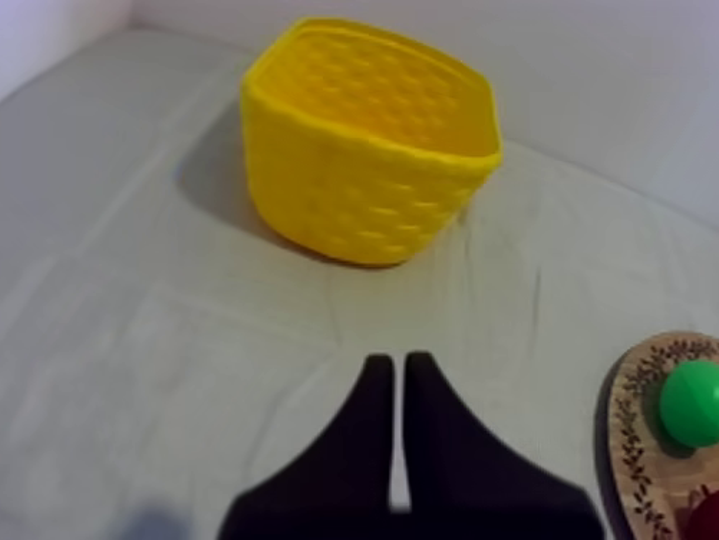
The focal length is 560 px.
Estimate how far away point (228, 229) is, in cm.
43.9
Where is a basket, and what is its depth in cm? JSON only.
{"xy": [369, 142], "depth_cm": 34.9}
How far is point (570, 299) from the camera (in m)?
0.49
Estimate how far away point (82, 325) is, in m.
0.33
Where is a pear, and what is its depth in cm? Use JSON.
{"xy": [699, 404], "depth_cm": 36.1}
